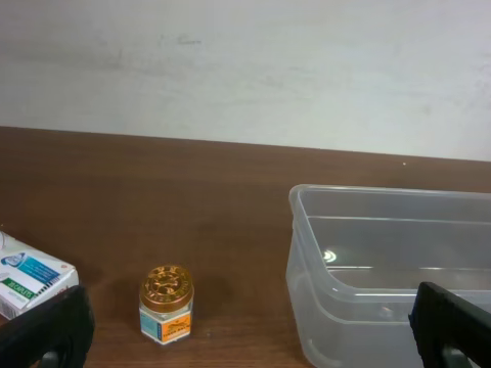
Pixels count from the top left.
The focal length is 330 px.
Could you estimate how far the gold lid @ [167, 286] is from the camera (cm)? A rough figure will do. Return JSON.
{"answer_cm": 25}
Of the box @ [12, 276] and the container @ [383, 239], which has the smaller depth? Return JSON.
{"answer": "box"}
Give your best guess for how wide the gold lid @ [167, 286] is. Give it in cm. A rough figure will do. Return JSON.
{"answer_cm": 4}
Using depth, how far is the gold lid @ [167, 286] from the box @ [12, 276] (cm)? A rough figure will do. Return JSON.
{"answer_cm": 13}
